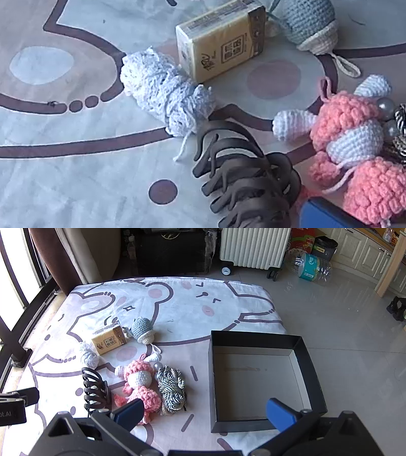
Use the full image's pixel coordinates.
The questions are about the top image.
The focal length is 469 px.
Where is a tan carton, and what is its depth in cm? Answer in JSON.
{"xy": [223, 39], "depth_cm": 37.0}
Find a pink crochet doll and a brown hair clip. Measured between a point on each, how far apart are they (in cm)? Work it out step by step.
Pink crochet doll: at (353, 143), depth ≈ 30.7 cm
Brown hair clip: at (242, 192), depth ≈ 29.5 cm
Offset in the image plane ≈ 8.9 cm
Depth offset = 30.7 - 29.5 = 1.2 cm
Total distance = √(offset in the image plane² + depth offset²) = √(8.9² + 1.2²) = 9.0 cm
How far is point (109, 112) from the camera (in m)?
0.39
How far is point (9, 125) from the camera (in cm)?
39.9
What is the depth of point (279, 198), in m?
0.29
